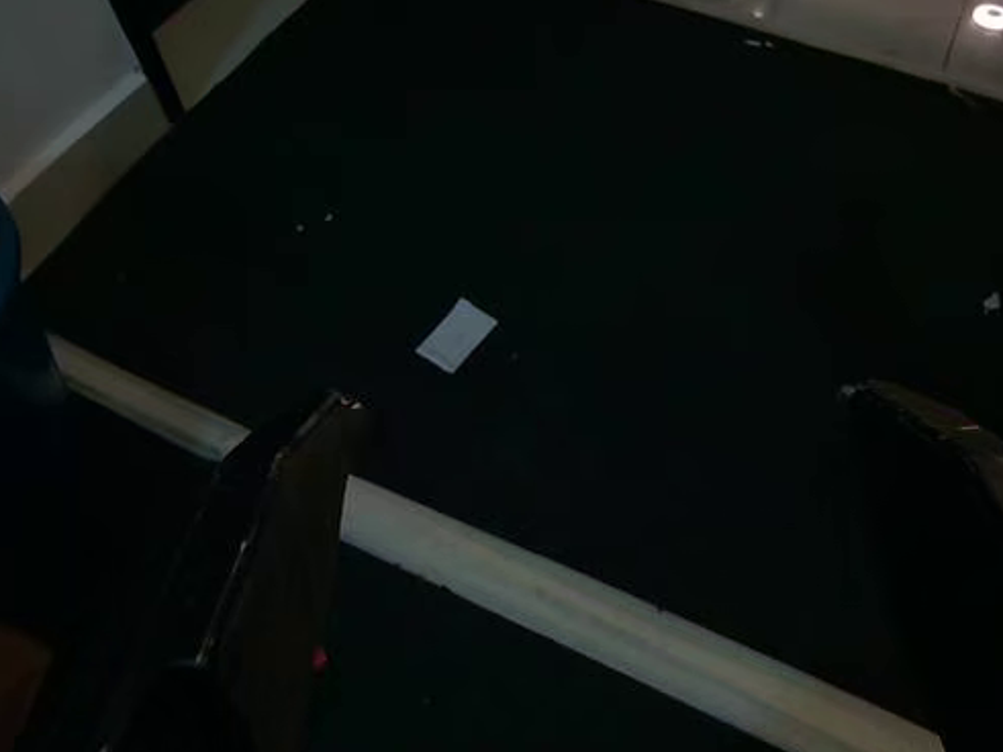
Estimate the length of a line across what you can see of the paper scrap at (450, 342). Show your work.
Real size ≈ 8.2 cm
Opposite edges: (434, 362), (478, 311)
Size in the image = √((478 − 434)² + (362 − 311)²) = 67 px
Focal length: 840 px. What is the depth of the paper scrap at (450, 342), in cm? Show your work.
Distance = focal length × real size ÷ size in the image = 840 × 8.2 ÷ 67 = 102.8 cm
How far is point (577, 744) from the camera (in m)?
0.766
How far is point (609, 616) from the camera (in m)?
0.824
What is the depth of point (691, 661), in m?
0.803
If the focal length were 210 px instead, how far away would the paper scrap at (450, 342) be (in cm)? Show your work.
Distance = focal length × real size ÷ size in the image = 210 × 8.2 ÷ 67 = 25.7 cm
